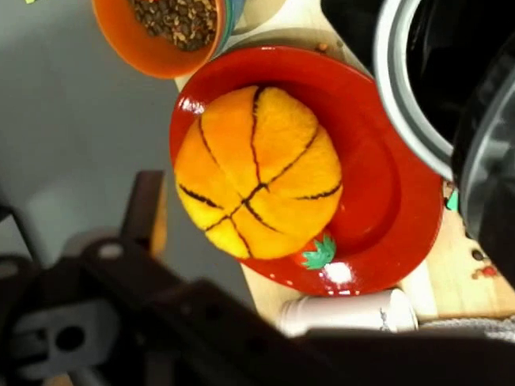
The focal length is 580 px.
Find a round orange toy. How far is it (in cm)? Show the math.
Location: (259, 167)
Edges: (200, 115), (317, 233)
Apparent size = sqrt((317 - 200)^2 + (233 - 115)^2) = 166 px
Real size ≈ 13.4 cm
Depth = focal length * real size / apparent size = 580 * 13.4 / 166 = 46.8 cm
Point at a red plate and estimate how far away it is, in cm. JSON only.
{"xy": [385, 222], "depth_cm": 50.8}
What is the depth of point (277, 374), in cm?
7.6
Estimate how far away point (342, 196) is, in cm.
52.3
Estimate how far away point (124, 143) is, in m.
2.055
